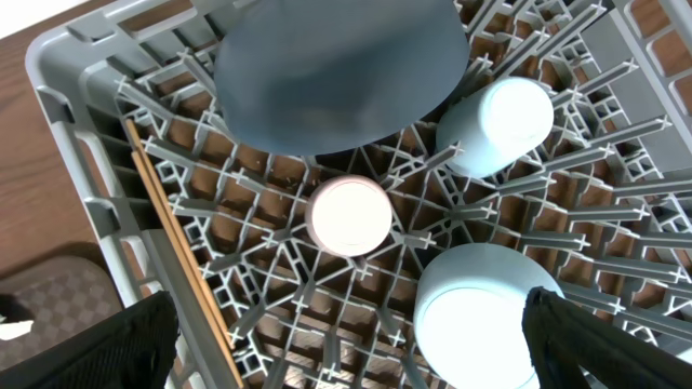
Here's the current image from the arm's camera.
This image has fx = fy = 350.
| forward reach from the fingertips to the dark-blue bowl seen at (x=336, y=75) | 149 millimeters |
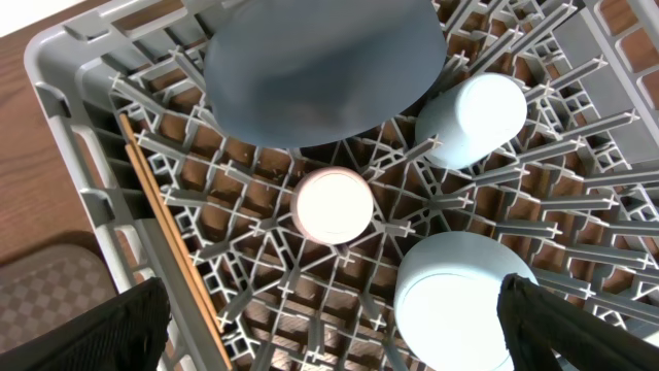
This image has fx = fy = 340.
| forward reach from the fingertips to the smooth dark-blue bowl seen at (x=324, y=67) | 150 millimeters |
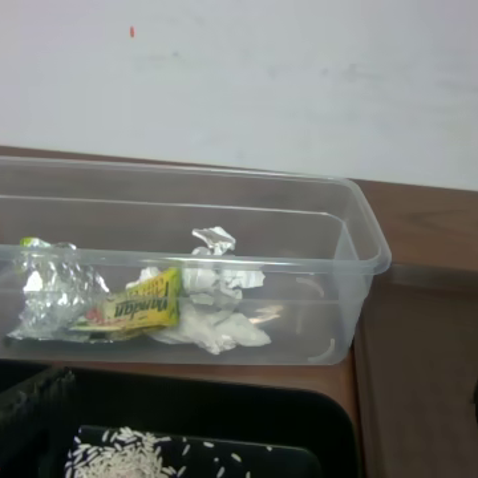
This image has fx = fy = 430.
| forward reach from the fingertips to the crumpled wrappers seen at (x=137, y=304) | 156 millimeters |
